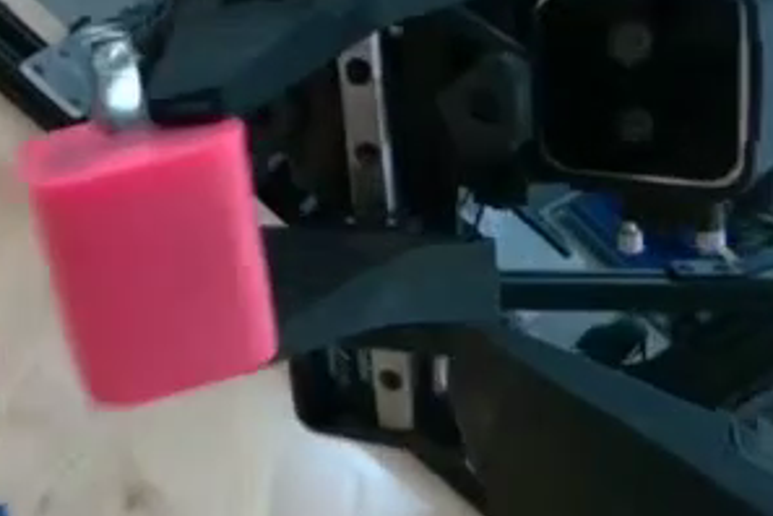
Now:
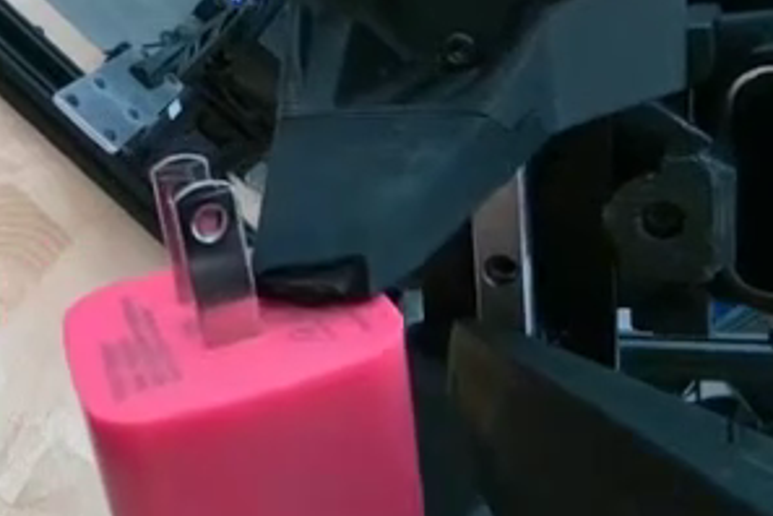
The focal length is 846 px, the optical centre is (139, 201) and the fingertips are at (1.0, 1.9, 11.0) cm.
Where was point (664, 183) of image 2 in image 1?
[479, 76]
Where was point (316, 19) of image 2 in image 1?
out of view
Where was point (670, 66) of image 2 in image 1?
out of view
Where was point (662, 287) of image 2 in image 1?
[493, 168]
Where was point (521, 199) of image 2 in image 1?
[379, 96]
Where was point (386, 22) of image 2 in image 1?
out of view
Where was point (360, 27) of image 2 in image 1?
out of view
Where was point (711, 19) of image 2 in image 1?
out of view
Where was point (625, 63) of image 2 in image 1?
out of view
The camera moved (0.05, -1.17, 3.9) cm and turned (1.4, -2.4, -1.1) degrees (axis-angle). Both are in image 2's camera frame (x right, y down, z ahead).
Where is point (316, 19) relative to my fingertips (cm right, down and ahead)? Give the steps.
In image 1: out of view, so can't triangulate
Depth ≈ 14.0 cm
Right of the camera = (x − centre x) × depth ÷ focal length = (316 − 139) × 14.0 ÷ 846 = 2.9 cm
Down from the camera = (y − centre y) × depth ÷ focal length = (19 − 201) × 14.0 ÷ 846 = -3.0 cm
From the fingertips = (right, down, depth) − fingertips = (2.9, -3.0, 14.0) − (1.0, 1.9, 11.0) = (1.9, -4.9, 3.0) cm
Between the fingers? no
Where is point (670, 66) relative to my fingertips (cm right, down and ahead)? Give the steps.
In image 1: out of view, so can't triangulate
Depth ≈ 11.9 cm
Right of the camera = (x − centre x) × depth ÷ focal length = (670 − 139) × 11.9 ÷ 846 = 7.5 cm
Down from the camera = (y − centre y) × depth ÷ focal length = (66 − 201) × 11.9 ÷ 846 = -1.9 cm
From the fingertips = (right, down, depth) − fingertips = (7.5, -1.9, 11.9) − (1.0, 1.9, 11.0) = (6.5, -3.8, 0.9) cm
Between the fingers? no
